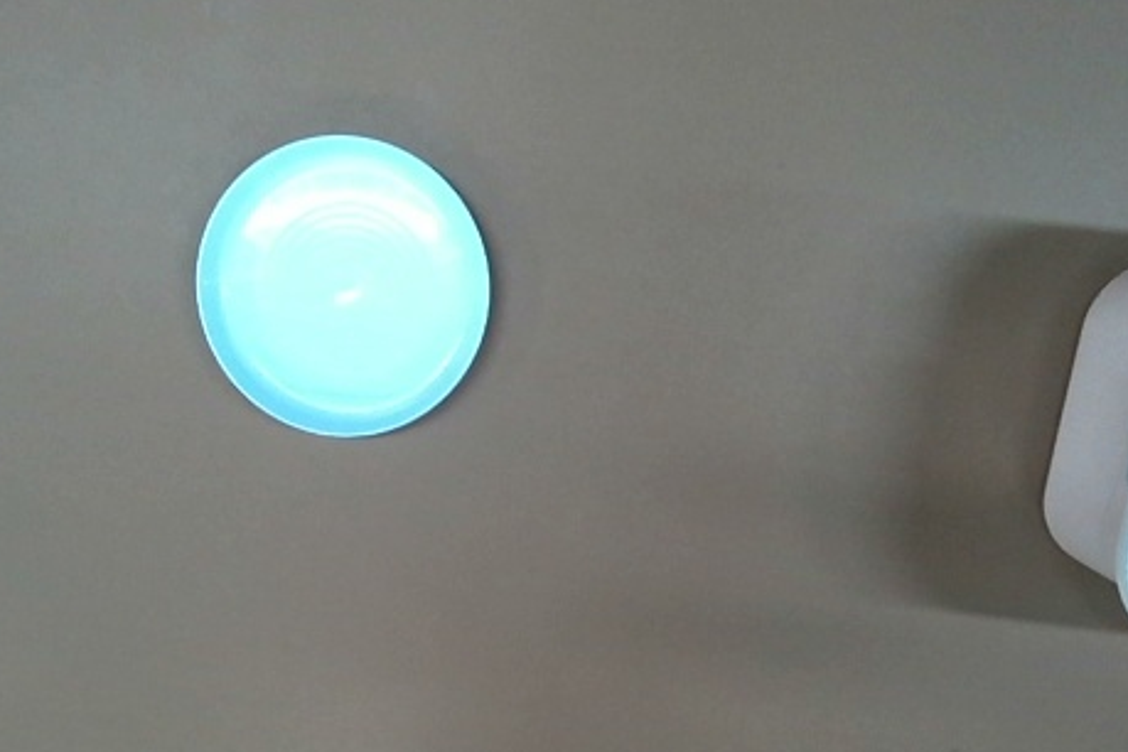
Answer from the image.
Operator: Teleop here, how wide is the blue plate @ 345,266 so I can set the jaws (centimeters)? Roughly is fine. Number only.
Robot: 18
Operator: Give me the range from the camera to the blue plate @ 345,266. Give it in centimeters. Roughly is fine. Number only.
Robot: 60
